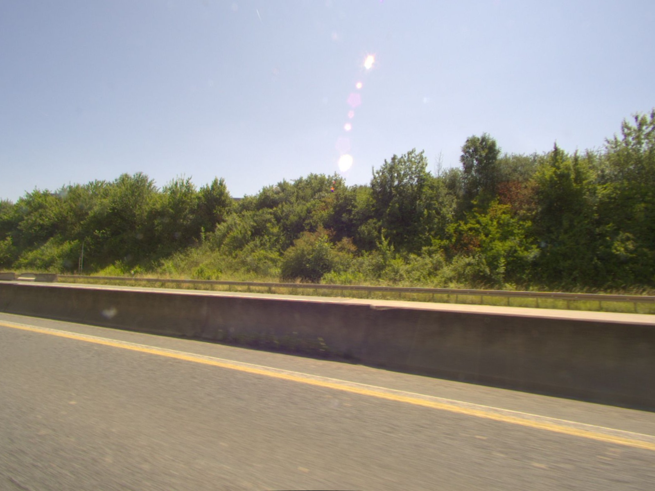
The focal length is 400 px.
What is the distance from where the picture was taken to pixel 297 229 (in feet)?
127

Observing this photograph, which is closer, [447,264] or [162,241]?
[447,264]

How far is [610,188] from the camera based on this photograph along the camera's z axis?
83.0ft

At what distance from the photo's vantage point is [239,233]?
1614 inches

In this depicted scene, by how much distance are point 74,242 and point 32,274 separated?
363 inches

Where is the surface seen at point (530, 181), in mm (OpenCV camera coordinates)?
(14773, -4510, 30062)

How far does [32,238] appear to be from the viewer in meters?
62.7

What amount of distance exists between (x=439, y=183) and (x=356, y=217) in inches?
289

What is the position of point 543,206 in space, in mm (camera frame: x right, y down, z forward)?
(13937, -2429, 26699)

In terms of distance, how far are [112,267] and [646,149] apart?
159ft

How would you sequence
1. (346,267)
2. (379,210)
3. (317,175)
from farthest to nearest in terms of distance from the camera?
(317,175) > (379,210) > (346,267)

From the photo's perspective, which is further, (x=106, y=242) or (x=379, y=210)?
(x=106, y=242)

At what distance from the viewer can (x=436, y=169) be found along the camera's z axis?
116 feet

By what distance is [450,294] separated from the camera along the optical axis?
22905 millimetres

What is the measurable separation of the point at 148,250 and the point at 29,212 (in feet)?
120

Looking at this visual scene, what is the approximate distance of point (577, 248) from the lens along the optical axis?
24593 millimetres

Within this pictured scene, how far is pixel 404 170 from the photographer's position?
34730 millimetres

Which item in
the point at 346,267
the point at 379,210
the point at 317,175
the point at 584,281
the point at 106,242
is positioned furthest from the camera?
the point at 106,242

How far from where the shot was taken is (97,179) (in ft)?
213

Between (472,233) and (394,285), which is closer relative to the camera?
(394,285)

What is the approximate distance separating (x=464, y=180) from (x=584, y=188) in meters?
10.3

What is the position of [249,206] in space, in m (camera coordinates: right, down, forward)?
(-8.98, -4.28, 45.91)

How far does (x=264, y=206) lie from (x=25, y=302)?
115 feet
